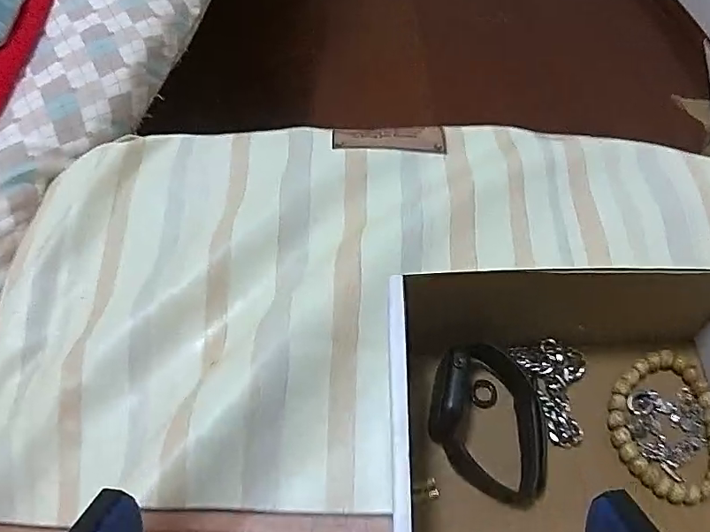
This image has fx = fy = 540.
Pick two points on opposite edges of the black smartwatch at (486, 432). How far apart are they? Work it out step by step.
Actual size ≈ 7.1 cm
Opposite edges: (486, 345), (486, 495)
Apparent size = 495 - 345 = 150 px
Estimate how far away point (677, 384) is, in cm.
25.6
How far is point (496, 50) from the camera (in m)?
1.094
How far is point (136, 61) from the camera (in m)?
0.438
